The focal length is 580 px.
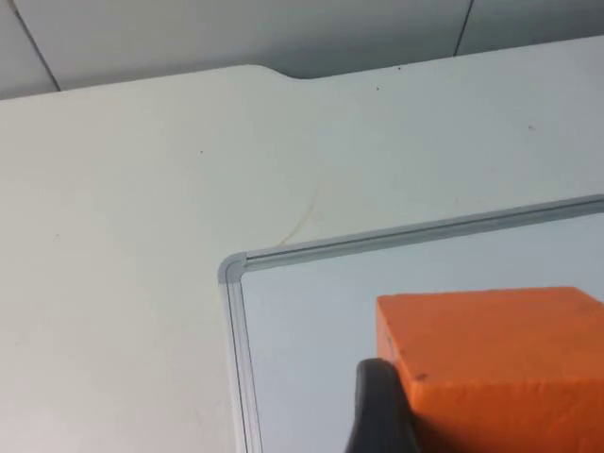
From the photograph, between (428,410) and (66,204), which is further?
(66,204)

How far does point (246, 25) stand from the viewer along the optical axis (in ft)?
1.791

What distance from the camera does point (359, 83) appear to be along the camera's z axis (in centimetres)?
56.7

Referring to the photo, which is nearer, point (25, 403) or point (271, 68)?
point (25, 403)

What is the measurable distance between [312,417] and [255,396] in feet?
0.146

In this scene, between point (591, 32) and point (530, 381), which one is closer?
point (530, 381)

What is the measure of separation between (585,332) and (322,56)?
0.520 meters

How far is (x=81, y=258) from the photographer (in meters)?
0.480

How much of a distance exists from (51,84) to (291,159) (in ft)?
0.816

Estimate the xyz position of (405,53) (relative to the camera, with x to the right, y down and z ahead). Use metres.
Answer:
(0.104, -0.193, 0.610)

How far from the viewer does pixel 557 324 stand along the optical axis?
124 millimetres

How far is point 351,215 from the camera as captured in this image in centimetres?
49.5

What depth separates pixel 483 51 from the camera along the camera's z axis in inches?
24.65

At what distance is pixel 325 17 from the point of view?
1.810ft

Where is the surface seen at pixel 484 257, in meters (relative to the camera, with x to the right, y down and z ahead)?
(0.145, 0.016, 0.469)

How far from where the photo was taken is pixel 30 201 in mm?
507

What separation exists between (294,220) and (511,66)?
0.272m

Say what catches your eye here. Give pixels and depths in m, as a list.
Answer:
- orange cube (491,355): 0.109 m
